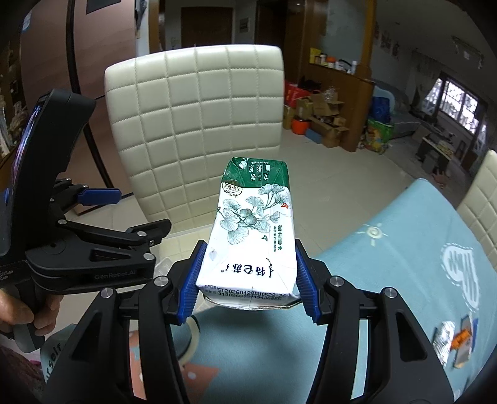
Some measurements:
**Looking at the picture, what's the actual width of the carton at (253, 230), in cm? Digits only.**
4.9

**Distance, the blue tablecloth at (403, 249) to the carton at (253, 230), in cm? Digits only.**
23.7

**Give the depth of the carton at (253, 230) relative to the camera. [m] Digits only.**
0.112

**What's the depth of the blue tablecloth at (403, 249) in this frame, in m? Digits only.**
0.195

